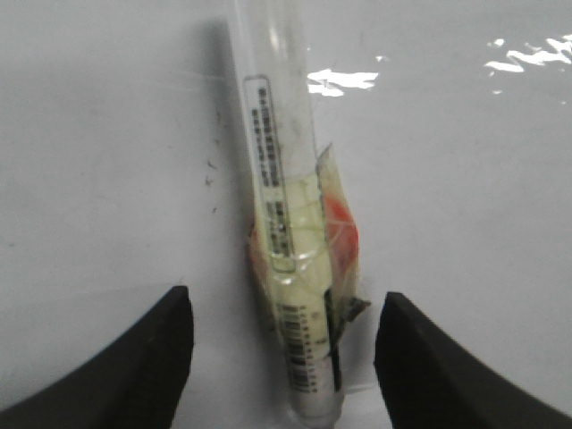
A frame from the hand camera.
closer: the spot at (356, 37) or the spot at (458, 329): the spot at (356, 37)
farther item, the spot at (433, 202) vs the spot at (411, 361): the spot at (433, 202)
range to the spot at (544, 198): 5 inches
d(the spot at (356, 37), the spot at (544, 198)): 3 inches
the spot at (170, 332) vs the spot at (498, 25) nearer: the spot at (170, 332)
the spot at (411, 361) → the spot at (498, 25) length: 4 inches
